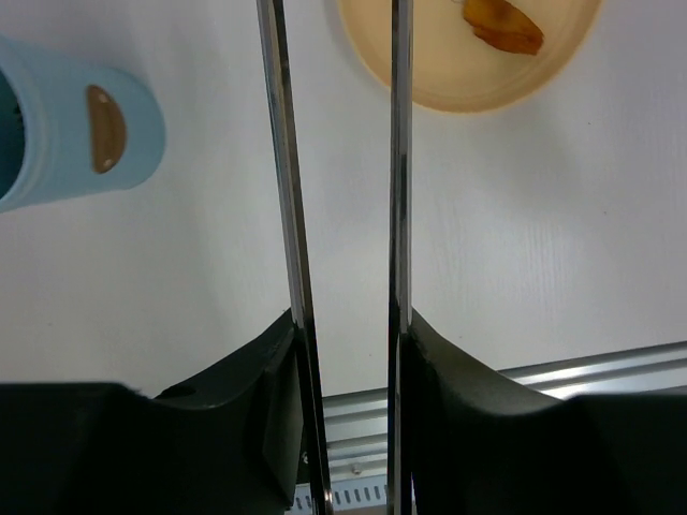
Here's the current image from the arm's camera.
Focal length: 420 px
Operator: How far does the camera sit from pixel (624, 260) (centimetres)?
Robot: 37.7cm.
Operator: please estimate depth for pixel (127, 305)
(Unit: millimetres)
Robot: 410mm.
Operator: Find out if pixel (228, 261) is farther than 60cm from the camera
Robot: No.
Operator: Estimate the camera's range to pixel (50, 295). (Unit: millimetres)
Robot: 412mm.
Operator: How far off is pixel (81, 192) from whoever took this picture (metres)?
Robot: 0.295m.
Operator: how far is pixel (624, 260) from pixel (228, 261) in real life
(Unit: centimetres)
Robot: 36.4cm.
